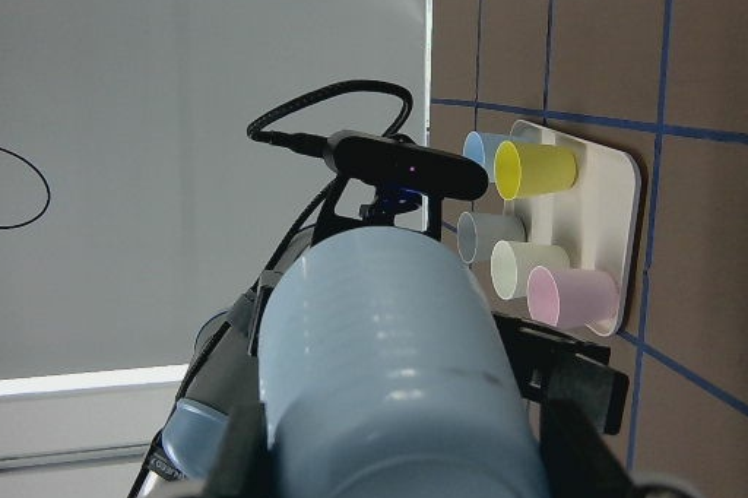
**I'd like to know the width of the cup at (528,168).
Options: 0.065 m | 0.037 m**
0.065 m

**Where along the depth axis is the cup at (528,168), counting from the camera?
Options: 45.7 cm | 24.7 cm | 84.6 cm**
84.6 cm

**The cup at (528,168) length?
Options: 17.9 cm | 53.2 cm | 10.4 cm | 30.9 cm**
10.4 cm

